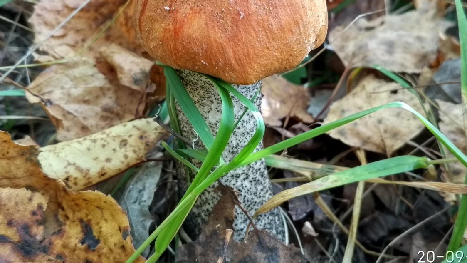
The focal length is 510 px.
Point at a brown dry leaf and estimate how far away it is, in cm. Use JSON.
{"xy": [25, 216], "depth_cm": 18.8}
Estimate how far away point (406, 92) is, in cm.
25.8
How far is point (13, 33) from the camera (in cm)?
28.3
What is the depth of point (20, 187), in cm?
19.6
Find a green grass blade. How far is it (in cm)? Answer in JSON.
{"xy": [465, 100], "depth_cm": 19.7}
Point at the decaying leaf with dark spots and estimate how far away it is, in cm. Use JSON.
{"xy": [237, 251], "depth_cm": 19.9}
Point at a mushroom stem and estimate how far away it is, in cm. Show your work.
Position in the image: (237, 178)
Edges: (201, 74), (243, 237)
Size in the image = sqrt((243 - 201)^2 + (237 - 74)^2) = 168 px
Actual size: about 6.9 cm
Depth = focal length * actual size / size in the image = 510 * 6.9 / 168 = 20.9 cm
